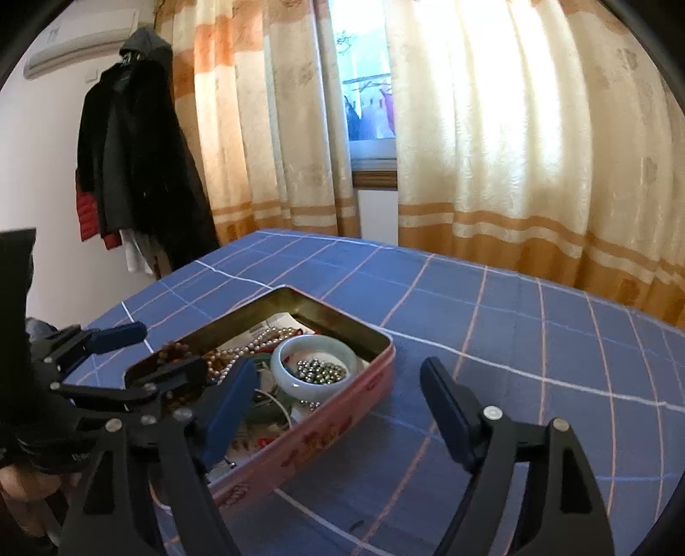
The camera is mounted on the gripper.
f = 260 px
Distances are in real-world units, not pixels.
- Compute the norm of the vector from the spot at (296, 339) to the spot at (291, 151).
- 70.1 cm
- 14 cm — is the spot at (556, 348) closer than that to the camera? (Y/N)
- N
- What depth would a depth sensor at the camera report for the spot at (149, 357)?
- 19.0 cm
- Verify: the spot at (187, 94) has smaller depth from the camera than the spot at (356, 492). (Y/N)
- N
